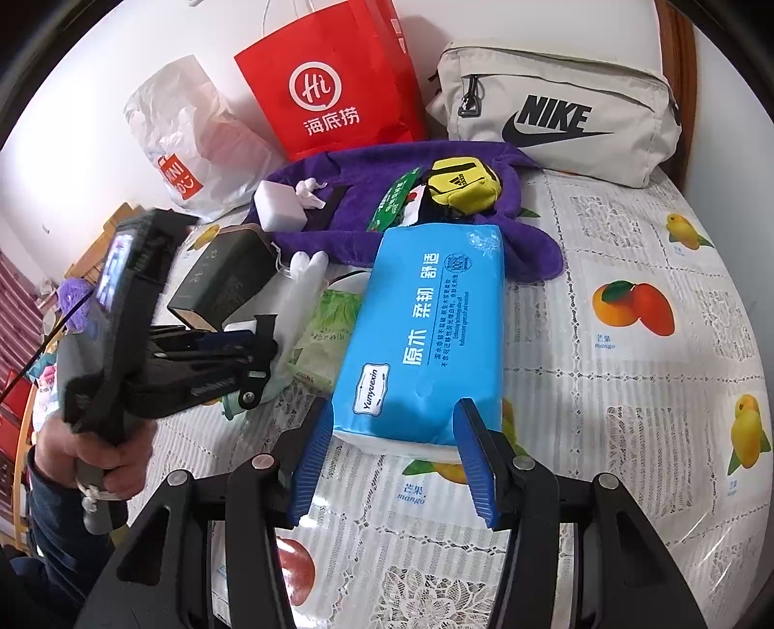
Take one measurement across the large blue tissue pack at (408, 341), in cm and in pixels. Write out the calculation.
Real span ≈ 8.3 cm
Endpoints: (350, 340), (501, 344)
Span in pixels = √((501 - 350)² + (344 - 340)²) = 151 px
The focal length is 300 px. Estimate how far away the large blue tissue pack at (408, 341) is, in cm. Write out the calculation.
Depth = focal length · real span / span in pixels = 300 · 8.3 / 151 = 16.5 cm
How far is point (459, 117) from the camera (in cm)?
31.6
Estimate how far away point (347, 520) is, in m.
0.161
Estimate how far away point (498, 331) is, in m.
0.150
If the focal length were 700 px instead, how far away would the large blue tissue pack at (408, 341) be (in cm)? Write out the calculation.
Depth = focal length · real span / span in pixels = 700 · 8.3 / 151 = 38.5 cm
